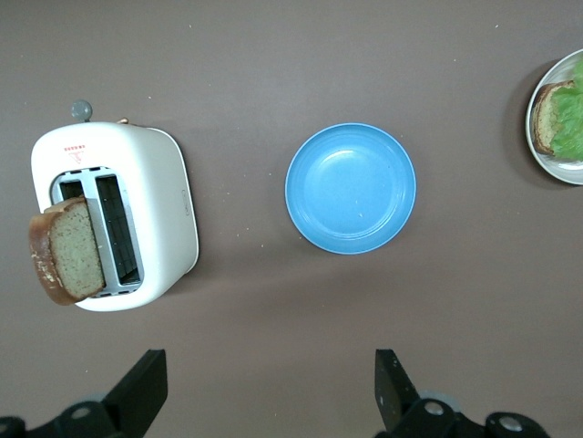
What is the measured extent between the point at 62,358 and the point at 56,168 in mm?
390

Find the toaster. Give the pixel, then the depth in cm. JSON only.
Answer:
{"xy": [118, 214], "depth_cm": 41.8}

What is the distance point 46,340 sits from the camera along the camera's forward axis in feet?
1.969

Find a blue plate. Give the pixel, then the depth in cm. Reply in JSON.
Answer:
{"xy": [351, 186], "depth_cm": 55.1}

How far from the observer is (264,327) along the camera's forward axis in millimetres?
597

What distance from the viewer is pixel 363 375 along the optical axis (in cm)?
61.2

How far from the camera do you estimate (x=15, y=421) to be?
100mm

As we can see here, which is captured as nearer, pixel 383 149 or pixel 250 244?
pixel 383 149

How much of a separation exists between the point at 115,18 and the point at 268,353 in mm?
576

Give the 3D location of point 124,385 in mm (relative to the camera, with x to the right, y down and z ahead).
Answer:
(-58, 55, 119)

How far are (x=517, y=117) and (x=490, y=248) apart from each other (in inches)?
8.25

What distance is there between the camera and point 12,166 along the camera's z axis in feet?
1.806

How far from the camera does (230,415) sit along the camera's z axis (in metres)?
0.626

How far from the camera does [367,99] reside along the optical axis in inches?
21.09

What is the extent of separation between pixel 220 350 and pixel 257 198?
270mm

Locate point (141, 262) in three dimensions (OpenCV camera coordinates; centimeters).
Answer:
(-17.8, 4.6, 41.0)

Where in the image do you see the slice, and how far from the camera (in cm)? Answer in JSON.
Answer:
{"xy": [68, 251], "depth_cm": 36.0}

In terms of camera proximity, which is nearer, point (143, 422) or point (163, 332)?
point (143, 422)

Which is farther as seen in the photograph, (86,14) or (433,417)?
(86,14)

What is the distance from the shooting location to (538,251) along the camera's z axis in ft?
1.889
